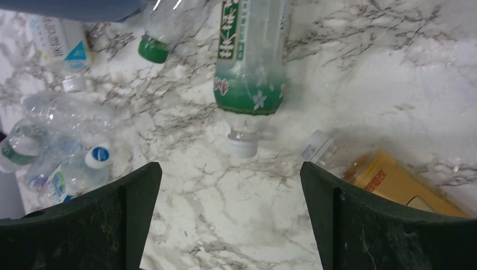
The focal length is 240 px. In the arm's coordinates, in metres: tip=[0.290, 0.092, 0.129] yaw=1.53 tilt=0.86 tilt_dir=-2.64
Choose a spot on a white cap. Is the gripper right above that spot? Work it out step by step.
White cap: pixel (320, 140)
Going straight down, the gripper lands at: (291, 137)
Offset right in the image ≈ 0.038 m
Offset up in the image ≈ 0.006 m
Image right, in the arm's axes = (cos(yaw), sin(yaw)) = (cos(1.53), sin(1.53)) = (0.041, 0.999)
Image up, in the arm's axes = (-sin(yaw), cos(yaw)) = (-0.999, 0.041)
Move = offset right × image right + offset up × image up = 0.038 × (0.041, 0.999) + 0.006 × (-0.999, 0.041) = (-0.004, 0.038) m
New position = tip + move = (0.290, 0.092) + (-0.004, 0.038) = (0.286, 0.130) m
Length of the move = √((-0.004)² + 0.038²) = 0.038 m
Lined up (within 0.02 m)? 0.038 ≥ 0.02, so no
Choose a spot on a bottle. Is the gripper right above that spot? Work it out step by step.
Bottle: pixel (251, 74)
Going straight down, the gripper lands at: (291, 137)
Offset right in the image ≈ -0.013 m
Offset up in the image ≈ 0.059 m
Image right, in the arm's axes = (cos(yaw), sin(yaw)) = (cos(1.53), sin(1.53)) = (0.041, 0.999)
Image up, in the arm's axes = (-sin(yaw), cos(yaw)) = (-0.999, 0.041)
Move = offset right × image right + offset up × image up = -0.013 × (0.041, 0.999) + 0.059 × (-0.999, 0.041) = (-0.059, -0.011) m
New position = tip + move = (0.290, 0.092) + (-0.059, -0.011) = (0.231, 0.081) m
Length of the move = √((-0.059)² + (-0.011)²) = 0.060 m
Lined up (within 0.02 m)? 0.060 ≥ 0.02, so no
